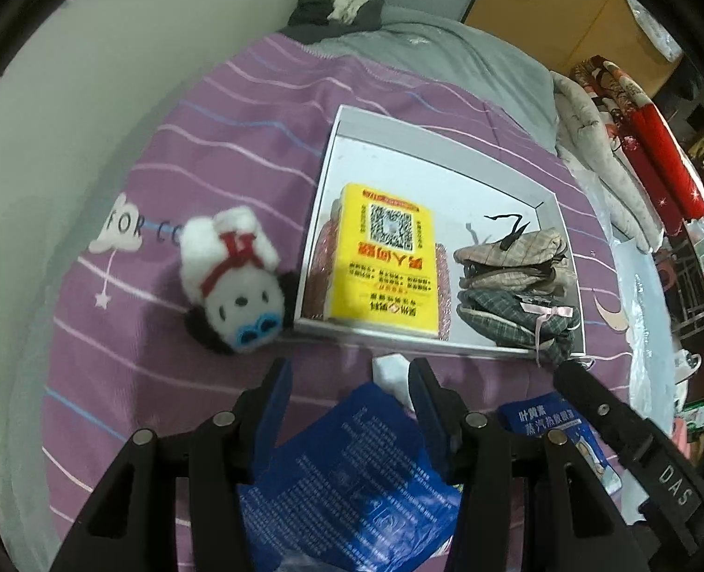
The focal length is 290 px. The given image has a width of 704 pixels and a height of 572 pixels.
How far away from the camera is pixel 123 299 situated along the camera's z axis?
4.92 inches

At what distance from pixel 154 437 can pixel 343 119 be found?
26.4 centimetres

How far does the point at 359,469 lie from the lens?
0.12m

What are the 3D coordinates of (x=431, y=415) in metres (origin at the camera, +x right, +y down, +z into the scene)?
(0.026, 0.043, 0.085)

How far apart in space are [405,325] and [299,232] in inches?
3.81

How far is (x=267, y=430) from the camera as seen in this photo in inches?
3.09

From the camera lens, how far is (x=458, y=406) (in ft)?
0.27

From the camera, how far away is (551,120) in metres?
0.52

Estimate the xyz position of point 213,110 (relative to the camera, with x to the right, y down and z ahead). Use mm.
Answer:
(-120, -155, 195)

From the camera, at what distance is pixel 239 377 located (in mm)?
143

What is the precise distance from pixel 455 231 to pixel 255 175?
0.17m

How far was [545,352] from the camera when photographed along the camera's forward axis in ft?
0.56

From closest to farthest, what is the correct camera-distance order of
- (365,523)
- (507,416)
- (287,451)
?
(365,523) → (287,451) → (507,416)

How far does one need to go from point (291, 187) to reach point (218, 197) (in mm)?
57

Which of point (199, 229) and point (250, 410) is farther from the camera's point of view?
point (199, 229)

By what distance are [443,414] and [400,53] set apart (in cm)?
57.4

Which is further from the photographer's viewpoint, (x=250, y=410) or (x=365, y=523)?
(x=365, y=523)

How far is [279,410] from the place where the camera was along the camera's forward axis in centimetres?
9.2

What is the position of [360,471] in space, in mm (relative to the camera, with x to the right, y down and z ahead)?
(5, 91, 120)

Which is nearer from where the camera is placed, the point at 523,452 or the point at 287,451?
the point at 523,452

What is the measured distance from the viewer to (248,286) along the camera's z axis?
140mm

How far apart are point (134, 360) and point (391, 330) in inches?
5.72

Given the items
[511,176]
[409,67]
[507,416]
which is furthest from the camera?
[409,67]
